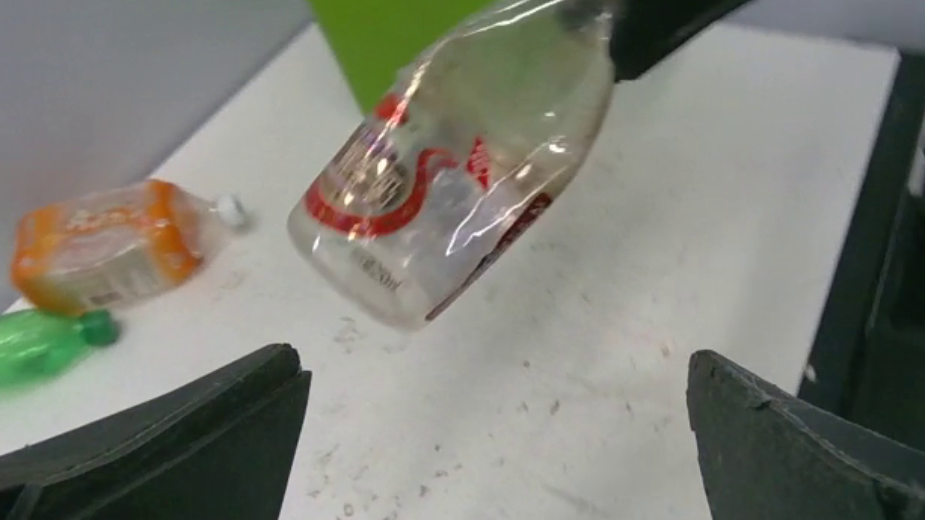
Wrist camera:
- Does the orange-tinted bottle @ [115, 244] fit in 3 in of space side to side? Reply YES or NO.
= NO
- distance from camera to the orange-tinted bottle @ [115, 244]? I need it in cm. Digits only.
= 57.9
